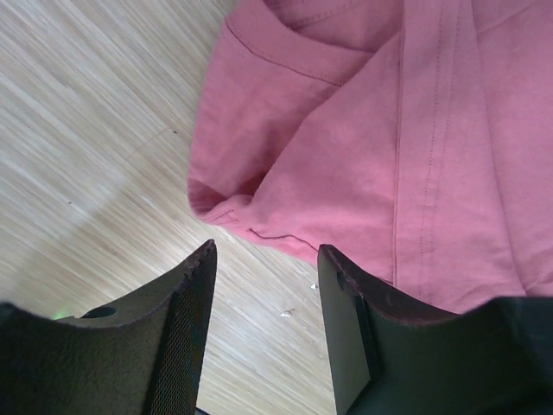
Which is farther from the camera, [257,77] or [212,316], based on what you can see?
[212,316]

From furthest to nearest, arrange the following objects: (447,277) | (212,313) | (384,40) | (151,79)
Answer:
(212,313)
(447,277)
(151,79)
(384,40)

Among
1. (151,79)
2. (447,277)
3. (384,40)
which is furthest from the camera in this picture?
(447,277)

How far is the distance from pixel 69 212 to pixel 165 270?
0.080m

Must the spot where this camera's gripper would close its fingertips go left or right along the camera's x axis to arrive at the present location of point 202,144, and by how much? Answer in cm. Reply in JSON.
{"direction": "left", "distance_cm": 4.0}

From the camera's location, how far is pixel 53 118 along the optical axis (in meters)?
0.196

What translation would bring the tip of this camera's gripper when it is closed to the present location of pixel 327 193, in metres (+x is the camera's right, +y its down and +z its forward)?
(0.034, -0.028, 0.054)

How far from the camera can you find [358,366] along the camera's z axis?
84mm

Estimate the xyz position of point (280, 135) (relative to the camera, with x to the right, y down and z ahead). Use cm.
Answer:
(0.2, -4.1, 18.8)

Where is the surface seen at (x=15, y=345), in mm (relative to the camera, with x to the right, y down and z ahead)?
(-29, 15, 37)

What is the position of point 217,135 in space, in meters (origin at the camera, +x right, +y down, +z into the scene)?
(-0.034, -0.042, 0.192)

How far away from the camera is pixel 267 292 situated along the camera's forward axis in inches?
10.73

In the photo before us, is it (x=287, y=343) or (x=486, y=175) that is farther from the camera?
(x=287, y=343)

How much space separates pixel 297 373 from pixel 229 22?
1.057 ft

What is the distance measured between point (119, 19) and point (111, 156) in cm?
8.0

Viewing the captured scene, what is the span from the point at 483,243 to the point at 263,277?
0.154 meters

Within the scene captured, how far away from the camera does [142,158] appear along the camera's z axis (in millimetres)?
207

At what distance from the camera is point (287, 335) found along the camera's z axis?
12.07 inches

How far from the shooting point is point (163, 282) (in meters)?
0.100

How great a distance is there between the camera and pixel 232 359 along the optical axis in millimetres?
341

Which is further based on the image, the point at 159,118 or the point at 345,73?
the point at 159,118

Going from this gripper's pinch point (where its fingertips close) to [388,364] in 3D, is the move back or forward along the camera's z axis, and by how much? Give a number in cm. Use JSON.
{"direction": "back", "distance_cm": 8.5}

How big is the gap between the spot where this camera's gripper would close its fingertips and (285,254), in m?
0.097

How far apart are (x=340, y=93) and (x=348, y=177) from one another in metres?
0.051

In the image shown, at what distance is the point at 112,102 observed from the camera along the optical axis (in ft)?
0.612

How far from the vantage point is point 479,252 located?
225mm

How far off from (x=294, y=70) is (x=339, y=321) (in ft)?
0.394
